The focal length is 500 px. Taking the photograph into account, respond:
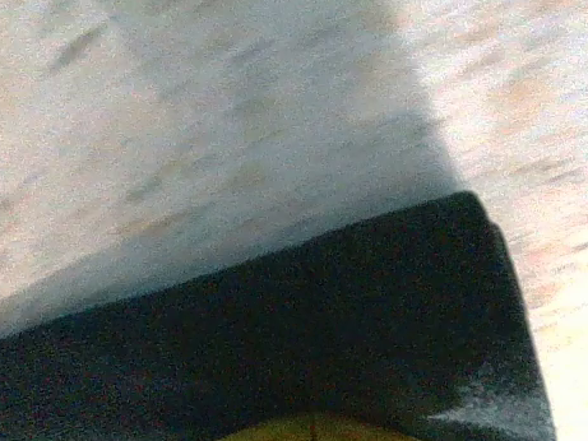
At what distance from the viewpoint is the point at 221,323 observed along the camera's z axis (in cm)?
7.7

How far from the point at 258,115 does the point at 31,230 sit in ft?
0.124

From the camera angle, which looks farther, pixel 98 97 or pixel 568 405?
pixel 568 405

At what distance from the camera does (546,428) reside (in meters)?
0.084

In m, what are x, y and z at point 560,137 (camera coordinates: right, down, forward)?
(0.039, -0.012, 0.072)

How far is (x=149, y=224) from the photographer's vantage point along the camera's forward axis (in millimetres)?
75

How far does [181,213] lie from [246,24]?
2.8 cm

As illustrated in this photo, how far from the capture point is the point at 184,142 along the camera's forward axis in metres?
0.070

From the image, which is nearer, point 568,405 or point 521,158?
point 521,158

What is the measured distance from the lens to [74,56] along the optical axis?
2.55 inches

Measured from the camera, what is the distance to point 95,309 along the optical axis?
7.9 centimetres

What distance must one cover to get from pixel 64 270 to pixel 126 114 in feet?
0.089

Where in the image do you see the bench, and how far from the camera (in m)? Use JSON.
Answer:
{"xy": [318, 319], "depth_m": 0.077}

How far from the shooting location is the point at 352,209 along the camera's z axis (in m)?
0.075

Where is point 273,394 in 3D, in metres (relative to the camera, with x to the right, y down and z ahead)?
(-0.003, 0.029, 0.082)

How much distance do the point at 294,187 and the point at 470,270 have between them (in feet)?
0.096

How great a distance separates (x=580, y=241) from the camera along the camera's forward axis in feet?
0.259
